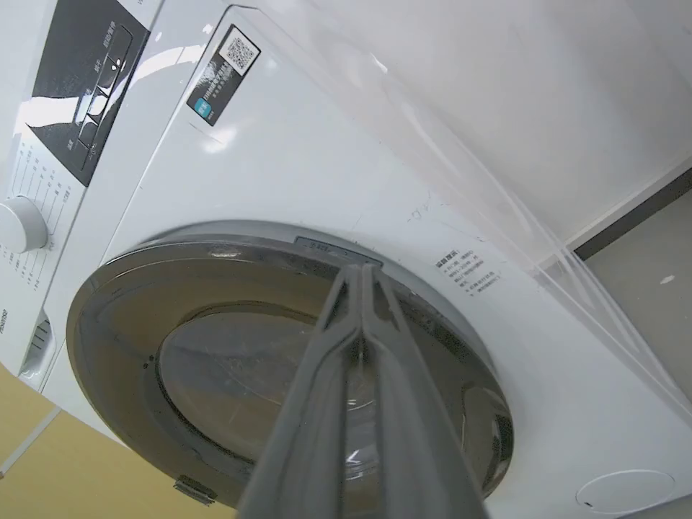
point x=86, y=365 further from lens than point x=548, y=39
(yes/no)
No.

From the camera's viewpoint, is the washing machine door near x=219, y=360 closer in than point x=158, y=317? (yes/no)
No.

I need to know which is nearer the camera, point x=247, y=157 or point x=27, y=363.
Point x=247, y=157.

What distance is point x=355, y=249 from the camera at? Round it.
0.29 meters.

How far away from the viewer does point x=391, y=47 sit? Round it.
0.65 meters.

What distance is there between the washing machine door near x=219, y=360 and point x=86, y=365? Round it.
0.14 meters.

